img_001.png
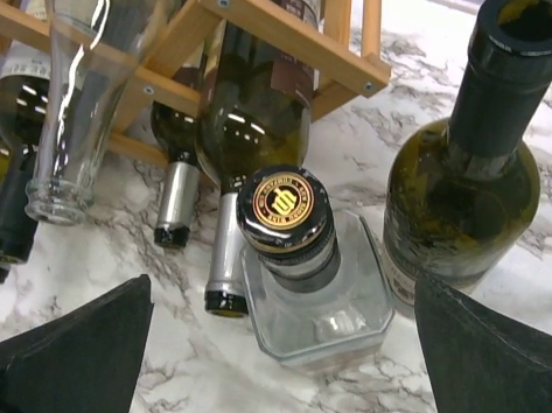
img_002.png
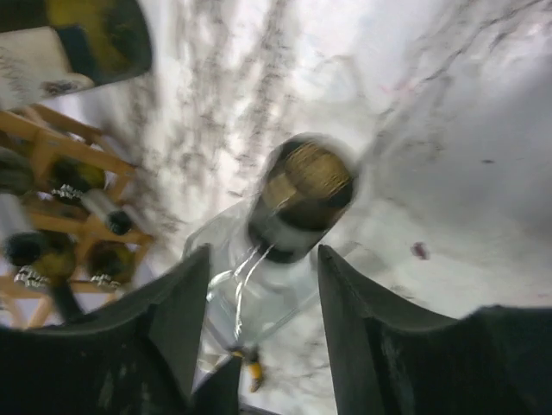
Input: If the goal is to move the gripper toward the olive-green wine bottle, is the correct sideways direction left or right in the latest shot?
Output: Left
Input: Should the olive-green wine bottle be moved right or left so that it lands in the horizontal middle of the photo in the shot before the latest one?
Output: Left
